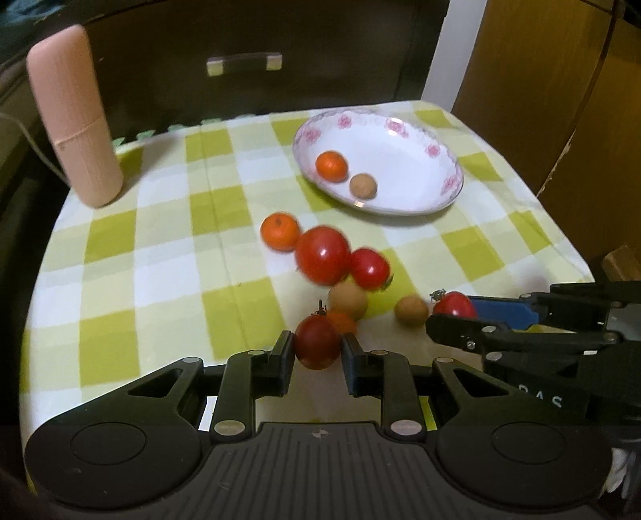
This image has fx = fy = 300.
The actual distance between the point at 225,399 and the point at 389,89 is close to 45.2 centimeters.
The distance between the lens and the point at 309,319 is 14.9 centimeters.
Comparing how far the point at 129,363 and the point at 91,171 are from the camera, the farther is the point at 91,171.
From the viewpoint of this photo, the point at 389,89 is 37.9 centimeters away.
